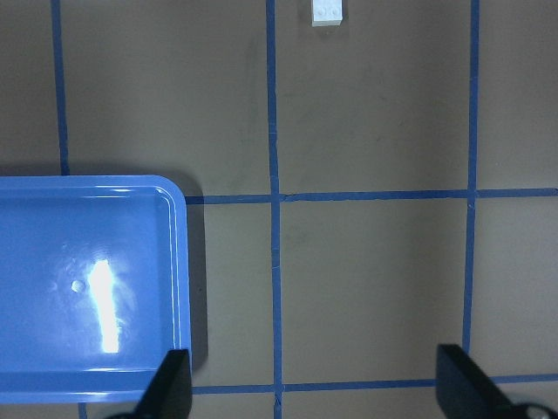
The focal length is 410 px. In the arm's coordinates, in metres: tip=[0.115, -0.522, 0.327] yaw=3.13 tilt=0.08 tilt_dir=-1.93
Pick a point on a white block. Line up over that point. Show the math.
White block: at (323, 17)
Spot straight below the gripper: (284, 246)
Error right in the image ≈ 0.045 m
Error up in the image ≈ 0.257 m
Image right, in the arm's axes = (cos(yaw), sin(yaw)) = (cos(3.13), sin(3.13)) = (-1.000, 0.012)
Image up, in the arm's axes = (-sin(yaw), cos(yaw)) = (-0.012, -1.000)
Move = error right × image right + error up × image up = 0.045 × (-1.000, 0.012) + 0.257 × (-0.012, -1.000) = (-0.048, -0.256) m
Target = tip + move = (0.115, -0.522) + (-0.048, -0.256) = (0.067, -0.778) m
Distance to move = √((-0.048)² + (-0.256)²) = 0.260 m
Lined up before the move (within 0.02 m)? 0.260 ≥ 0.02, so no
